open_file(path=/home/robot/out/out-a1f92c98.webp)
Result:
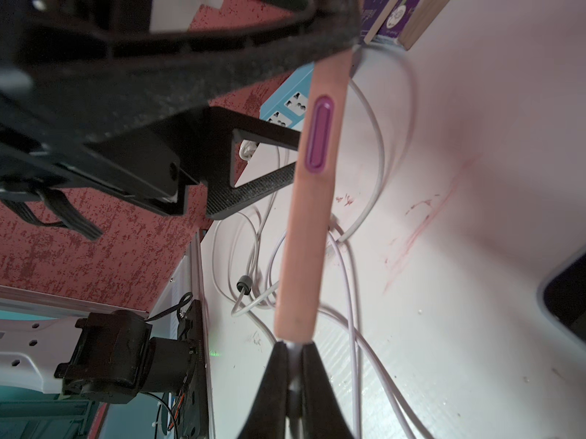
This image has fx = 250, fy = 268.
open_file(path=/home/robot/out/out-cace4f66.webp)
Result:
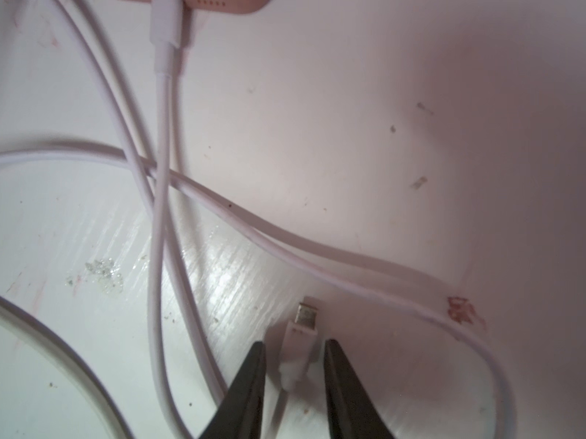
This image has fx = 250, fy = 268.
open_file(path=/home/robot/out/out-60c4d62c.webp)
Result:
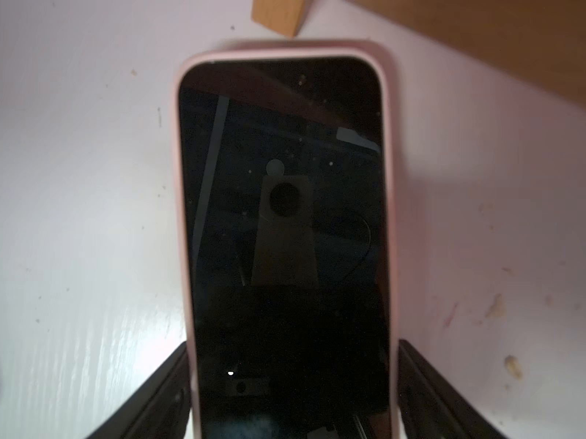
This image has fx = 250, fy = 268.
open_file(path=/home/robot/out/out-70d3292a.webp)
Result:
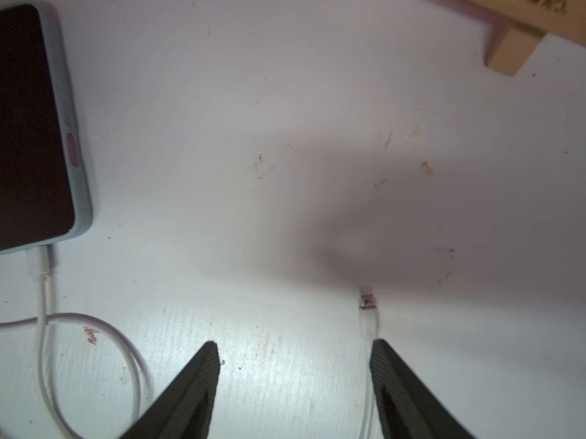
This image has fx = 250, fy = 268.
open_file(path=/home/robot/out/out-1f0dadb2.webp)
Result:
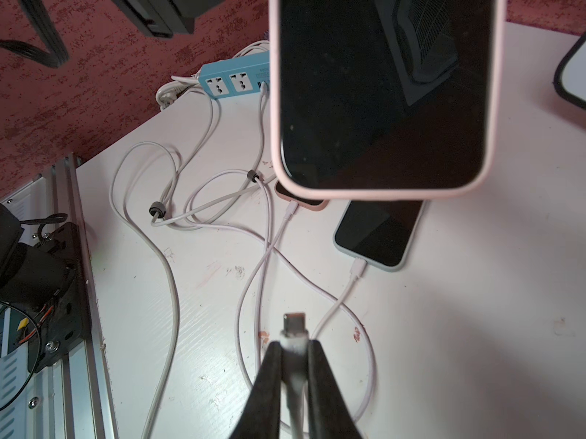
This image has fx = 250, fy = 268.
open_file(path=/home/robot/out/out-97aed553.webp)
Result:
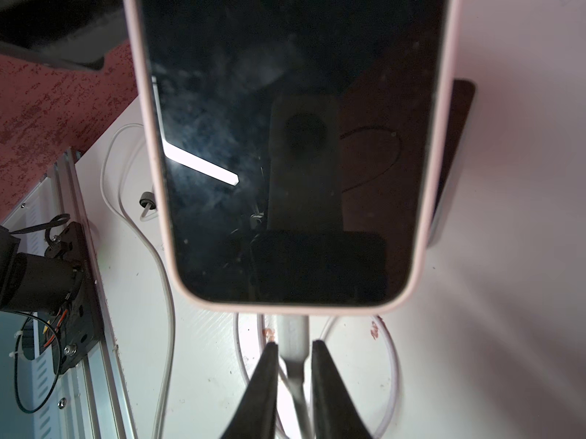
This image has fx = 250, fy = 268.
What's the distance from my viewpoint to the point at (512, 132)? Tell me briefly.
About 19.9 cm from the camera.
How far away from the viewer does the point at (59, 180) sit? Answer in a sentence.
I'd estimate 47.8 cm.
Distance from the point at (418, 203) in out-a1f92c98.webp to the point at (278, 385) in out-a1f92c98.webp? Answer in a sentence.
It comes to 17.0 cm.
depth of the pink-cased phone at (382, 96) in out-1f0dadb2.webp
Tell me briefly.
8.0 cm from the camera.
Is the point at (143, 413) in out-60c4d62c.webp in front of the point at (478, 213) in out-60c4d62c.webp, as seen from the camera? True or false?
true
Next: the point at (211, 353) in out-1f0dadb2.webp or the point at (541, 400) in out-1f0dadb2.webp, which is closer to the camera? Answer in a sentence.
The point at (541, 400) in out-1f0dadb2.webp sits closer.
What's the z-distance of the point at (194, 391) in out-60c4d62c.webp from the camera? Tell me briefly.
Roughly 8.7 cm from the viewpoint.
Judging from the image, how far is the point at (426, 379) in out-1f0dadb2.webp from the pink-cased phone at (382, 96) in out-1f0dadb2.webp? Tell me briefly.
About 21.3 cm, straight-line.
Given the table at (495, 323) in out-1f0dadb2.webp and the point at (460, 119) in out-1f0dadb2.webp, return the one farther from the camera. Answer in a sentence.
The table at (495, 323) in out-1f0dadb2.webp is farther.
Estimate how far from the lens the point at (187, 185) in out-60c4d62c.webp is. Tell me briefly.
8.9 cm or so.
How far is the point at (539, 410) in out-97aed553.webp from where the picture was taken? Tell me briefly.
Looks like 14.5 cm.
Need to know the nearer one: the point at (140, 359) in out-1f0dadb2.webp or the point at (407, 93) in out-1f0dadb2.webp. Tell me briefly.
The point at (407, 93) in out-1f0dadb2.webp, it seems.
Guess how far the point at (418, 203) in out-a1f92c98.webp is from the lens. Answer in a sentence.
The camera is 19.5 cm from the point at (418, 203) in out-a1f92c98.webp.
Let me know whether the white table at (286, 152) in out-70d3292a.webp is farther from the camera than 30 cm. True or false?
false
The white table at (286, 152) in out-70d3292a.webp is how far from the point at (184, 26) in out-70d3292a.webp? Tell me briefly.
roughly 11.0 cm
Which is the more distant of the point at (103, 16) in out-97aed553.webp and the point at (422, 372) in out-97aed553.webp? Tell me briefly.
Farther: the point at (422, 372) in out-97aed553.webp
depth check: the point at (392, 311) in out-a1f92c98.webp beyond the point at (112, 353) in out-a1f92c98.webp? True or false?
false
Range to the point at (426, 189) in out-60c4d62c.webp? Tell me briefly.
9.8 cm from the camera.
